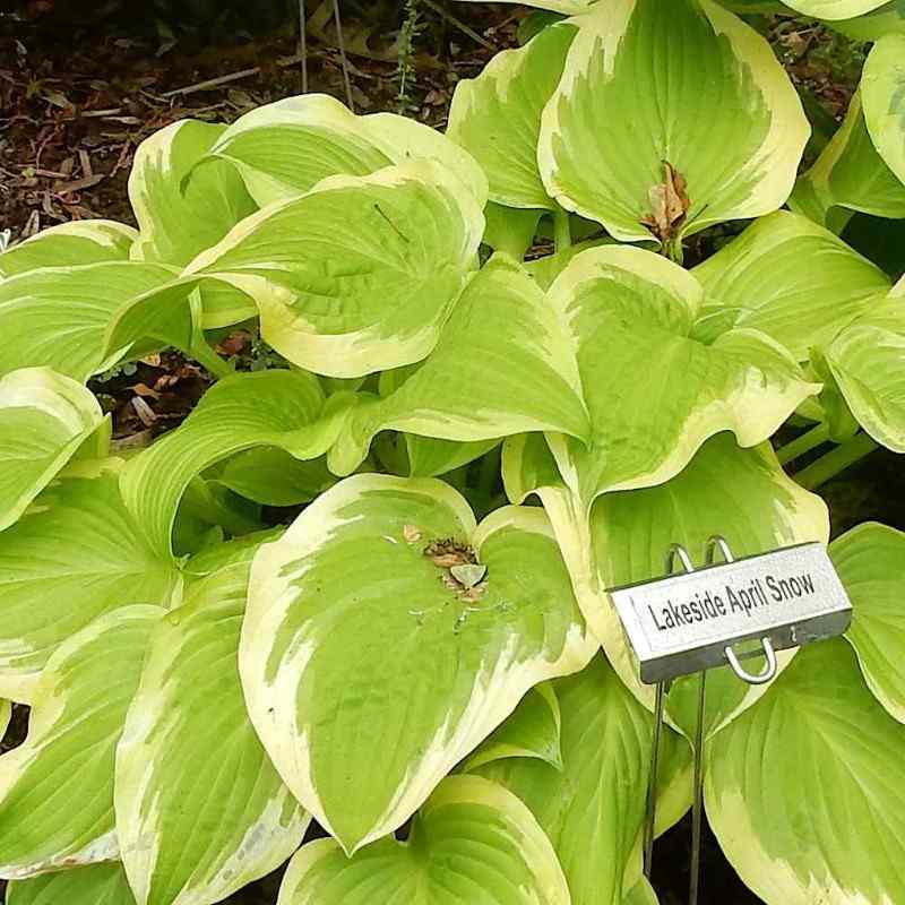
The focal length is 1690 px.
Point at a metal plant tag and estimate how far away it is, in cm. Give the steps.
Location: (732, 611)
Edges: (628, 634), (841, 586)
Apparent size = sqrt((841 - 628)^2 + (634 - 586)^2) = 218 px
Physical size ≈ 8.1 cm
Depth = focal length * physical size / apparent size = 1690 * 8.1 / 218 = 62.8 cm
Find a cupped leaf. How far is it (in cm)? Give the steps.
Location: (415, 614)
Edges: (286, 781), (510, 509)
Apparent size = sqrt((510 - 286)^2 + (781 - 509)^2) = 352 px
Physical size ≈ 14.8 cm
Depth = focal length * physical size / apparent size = 1690 * 14.8 / 352 = 71.1 cm
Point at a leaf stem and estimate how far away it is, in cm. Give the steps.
Location: (836, 462)
Edges: (799, 483), (873, 439)
Apparent size = sqrt((873 - 799)^2 + (483 - 439)^2) = 86 px
Physical size ≈ 4.5 cm
Depth = focal length * physical size / apparent size = 1690 * 4.5 / 86 = 88.4 cm
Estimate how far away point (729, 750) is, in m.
0.74
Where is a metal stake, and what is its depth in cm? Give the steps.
Location: (657, 732)
Edges: (644, 875), (678, 544)
Apparent size = sqrt((678 - 644)^2 + (875 - 544)^2) = 333 px
Physical size ≈ 14.1 cm
Depth = focal length * physical size / apparent size = 1690 * 14.1 / 333 = 71.6 cm
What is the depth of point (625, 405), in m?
0.74
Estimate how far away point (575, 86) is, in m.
0.88
